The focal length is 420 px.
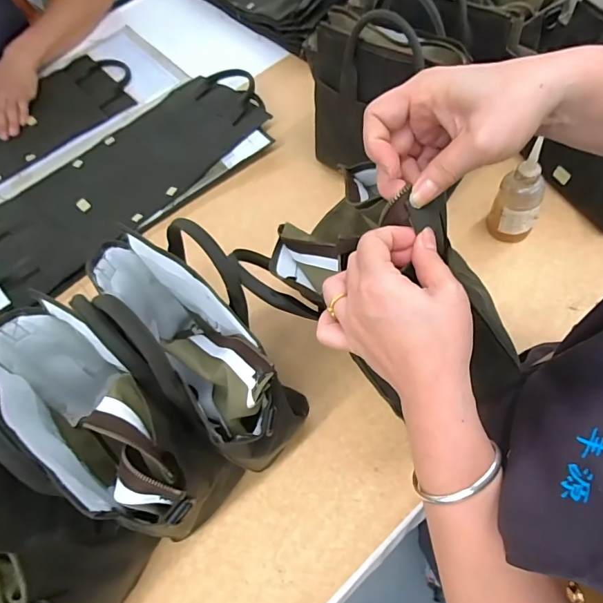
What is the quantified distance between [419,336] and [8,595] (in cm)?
39.6

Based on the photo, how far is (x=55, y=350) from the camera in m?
0.54

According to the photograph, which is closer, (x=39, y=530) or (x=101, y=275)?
(x=39, y=530)

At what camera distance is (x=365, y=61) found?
58.1 cm

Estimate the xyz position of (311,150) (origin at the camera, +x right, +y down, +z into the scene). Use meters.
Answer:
(0.026, -0.266, 0.798)

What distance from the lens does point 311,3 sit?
849mm

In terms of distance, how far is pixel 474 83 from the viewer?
0.25 meters

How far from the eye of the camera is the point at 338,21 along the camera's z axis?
0.62 m

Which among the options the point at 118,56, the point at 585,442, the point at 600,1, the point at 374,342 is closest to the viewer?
the point at 585,442

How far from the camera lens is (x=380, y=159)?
0.27m

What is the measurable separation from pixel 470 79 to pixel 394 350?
166 millimetres

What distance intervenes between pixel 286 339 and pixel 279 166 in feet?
1.17

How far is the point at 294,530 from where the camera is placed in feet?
1.57

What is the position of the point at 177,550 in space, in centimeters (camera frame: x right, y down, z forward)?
(-14.4, 29.6, 49.5)

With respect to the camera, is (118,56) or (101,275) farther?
(118,56)

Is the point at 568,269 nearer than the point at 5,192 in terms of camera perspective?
Yes

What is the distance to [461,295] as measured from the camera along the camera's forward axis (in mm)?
251

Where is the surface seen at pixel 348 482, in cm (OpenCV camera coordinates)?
(5.9, 22.1, 49.0)

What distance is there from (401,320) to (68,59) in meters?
1.08

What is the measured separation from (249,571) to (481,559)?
336mm

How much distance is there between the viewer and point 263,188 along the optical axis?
77.6 centimetres

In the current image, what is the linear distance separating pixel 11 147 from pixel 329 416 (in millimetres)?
810

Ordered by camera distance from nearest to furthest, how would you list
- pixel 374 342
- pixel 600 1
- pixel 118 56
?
pixel 374 342 → pixel 600 1 → pixel 118 56
